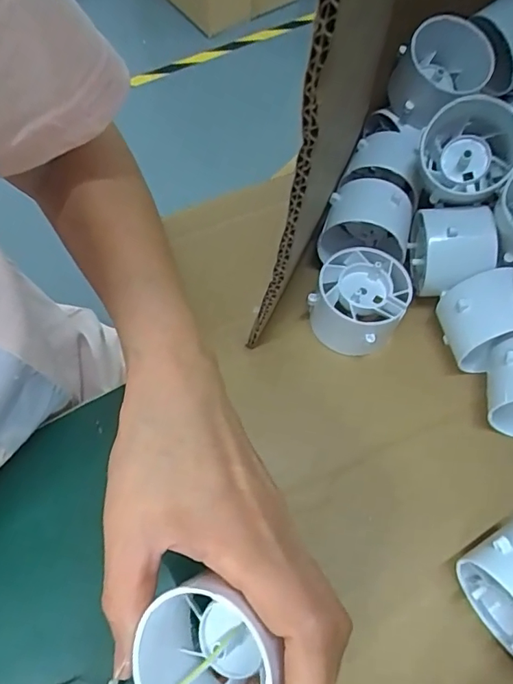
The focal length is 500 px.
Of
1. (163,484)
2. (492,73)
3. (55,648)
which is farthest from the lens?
(492,73)

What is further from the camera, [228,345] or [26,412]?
[228,345]

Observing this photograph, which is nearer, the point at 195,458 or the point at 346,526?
the point at 195,458

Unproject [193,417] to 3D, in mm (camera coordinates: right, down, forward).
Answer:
(-24, 28, 187)

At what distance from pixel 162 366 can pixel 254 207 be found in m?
0.159

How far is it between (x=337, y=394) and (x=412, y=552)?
3.38 inches

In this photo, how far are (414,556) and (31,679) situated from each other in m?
0.182

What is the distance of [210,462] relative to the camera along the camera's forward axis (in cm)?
17.4

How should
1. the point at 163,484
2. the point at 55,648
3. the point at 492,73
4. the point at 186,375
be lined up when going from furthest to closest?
the point at 492,73 → the point at 55,648 → the point at 186,375 → the point at 163,484

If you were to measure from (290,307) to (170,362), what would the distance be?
10.7cm

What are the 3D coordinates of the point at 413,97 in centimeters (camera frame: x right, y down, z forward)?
(8.9, -13.9, 28.2)

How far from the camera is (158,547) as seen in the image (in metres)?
0.174

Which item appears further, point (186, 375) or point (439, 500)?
point (439, 500)

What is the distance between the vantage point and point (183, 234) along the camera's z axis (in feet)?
1.061

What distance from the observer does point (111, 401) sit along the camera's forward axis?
0.277 metres

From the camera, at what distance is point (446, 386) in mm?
274

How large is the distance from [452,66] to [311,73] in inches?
8.45

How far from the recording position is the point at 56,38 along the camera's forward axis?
188mm

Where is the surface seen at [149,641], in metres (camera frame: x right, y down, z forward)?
(-0.040, 0.111, 0.183)

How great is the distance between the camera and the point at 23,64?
18.9 cm

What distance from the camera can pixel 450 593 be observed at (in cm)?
22.6

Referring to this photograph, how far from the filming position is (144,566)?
17.2 cm
